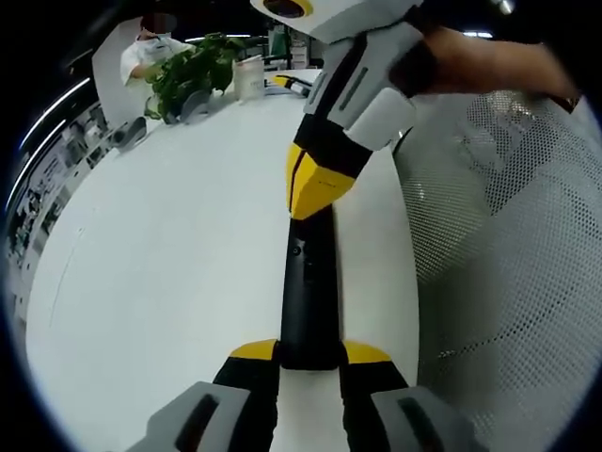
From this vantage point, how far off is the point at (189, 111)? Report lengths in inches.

Around 15.0 in.

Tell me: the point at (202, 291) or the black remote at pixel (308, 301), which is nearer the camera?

The black remote at pixel (308, 301) is in front.

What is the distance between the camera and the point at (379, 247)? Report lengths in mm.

168 mm or so.

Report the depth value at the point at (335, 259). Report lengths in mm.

Around 154 mm.

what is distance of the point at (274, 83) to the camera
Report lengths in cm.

Estimated at 47.7 cm.

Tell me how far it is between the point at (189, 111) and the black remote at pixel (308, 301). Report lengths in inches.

Close to 22.5 in.

